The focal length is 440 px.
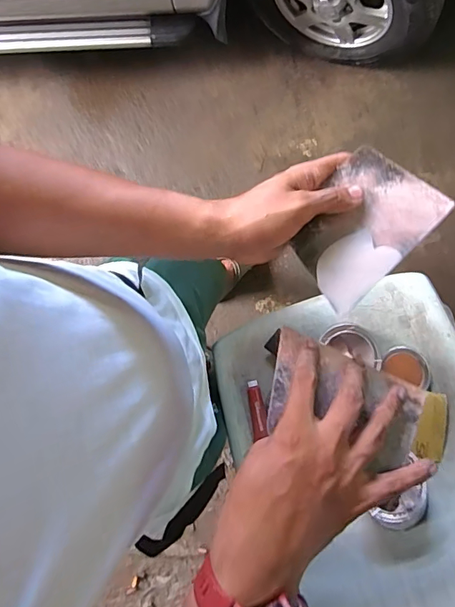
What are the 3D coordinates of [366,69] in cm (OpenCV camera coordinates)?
(50.0, -85.1, 138.9)

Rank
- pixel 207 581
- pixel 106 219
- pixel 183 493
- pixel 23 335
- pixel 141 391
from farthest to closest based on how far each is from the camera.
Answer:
pixel 183 493 → pixel 141 391 → pixel 106 219 → pixel 207 581 → pixel 23 335

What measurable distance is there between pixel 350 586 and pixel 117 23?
4.935 ft

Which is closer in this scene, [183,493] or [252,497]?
[252,497]

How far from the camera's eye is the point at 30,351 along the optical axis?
1.002ft

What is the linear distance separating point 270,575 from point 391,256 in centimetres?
25.3

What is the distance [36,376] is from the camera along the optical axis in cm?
30.5

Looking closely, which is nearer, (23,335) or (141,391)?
(23,335)

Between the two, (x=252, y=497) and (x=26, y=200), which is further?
(x=26, y=200)

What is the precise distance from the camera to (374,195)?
0.376m

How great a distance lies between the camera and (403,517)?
0.657 metres

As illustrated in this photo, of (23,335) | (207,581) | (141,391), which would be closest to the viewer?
(23,335)

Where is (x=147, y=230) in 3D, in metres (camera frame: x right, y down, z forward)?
(-0.066, -0.070, 0.378)

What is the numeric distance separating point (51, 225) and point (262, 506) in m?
0.271

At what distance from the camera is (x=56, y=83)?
158.3cm

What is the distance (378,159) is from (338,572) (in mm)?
586

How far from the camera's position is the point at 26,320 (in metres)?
0.311

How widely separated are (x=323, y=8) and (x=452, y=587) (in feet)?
4.678

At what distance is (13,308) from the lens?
303 millimetres

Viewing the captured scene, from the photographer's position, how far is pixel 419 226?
370 millimetres

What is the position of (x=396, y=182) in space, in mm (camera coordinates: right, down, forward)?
(158, -116, 374)

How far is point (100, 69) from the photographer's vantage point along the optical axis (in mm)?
1563

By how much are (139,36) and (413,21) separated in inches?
33.26
